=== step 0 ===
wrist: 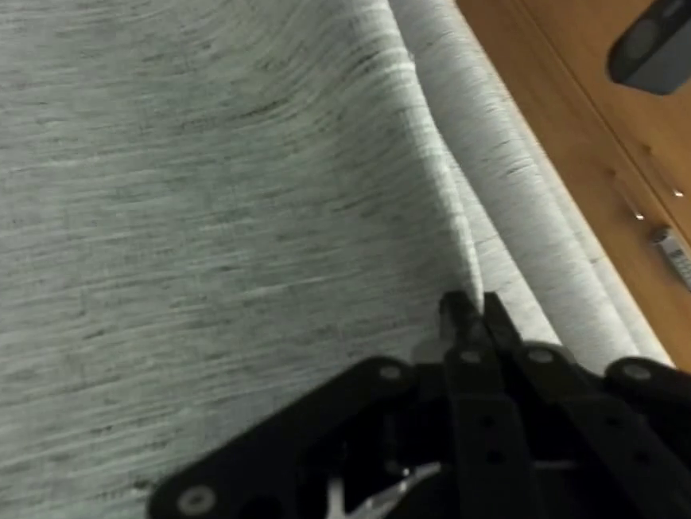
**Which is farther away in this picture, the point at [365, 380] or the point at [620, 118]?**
the point at [620, 118]

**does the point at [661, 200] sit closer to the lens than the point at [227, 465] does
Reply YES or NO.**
NO

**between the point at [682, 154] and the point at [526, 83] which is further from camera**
the point at [526, 83]

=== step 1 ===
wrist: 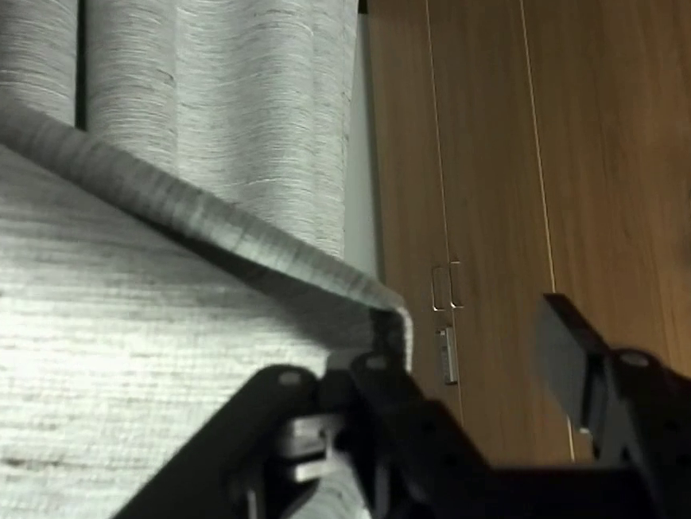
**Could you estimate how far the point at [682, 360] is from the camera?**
0.762 metres

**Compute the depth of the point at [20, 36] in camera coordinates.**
0.319 metres

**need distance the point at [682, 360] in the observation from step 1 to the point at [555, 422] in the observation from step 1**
0.282 metres

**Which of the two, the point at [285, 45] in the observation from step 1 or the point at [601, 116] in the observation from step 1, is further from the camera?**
the point at [601, 116] in the observation from step 1

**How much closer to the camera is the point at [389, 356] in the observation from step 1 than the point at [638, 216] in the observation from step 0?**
0.989 metres

